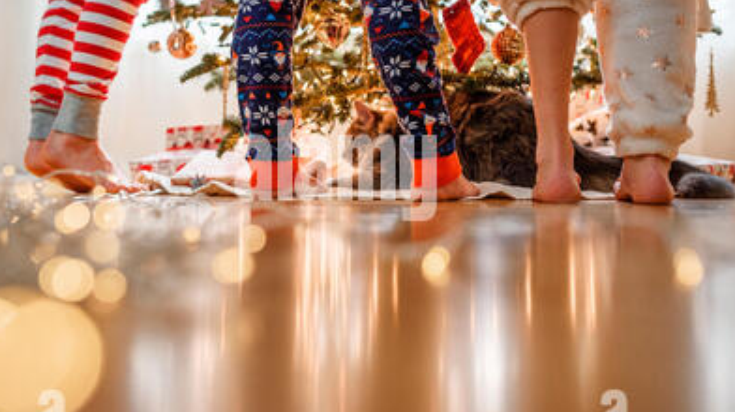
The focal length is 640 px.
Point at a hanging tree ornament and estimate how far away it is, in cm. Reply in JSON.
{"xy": [465, 25], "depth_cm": 106.6}
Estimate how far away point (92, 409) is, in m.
0.27
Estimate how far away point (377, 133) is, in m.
1.30
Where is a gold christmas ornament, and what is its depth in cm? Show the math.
Location: (711, 90)
Endpoints: (711, 49), (711, 117)
Apparent span = 117 - 49 = 68 px
Actual span: about 13.9 cm
Distance = focal length * actual span / apparent span = 640 * 13.9 / 68 = 130.8 cm
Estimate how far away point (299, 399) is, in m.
0.27
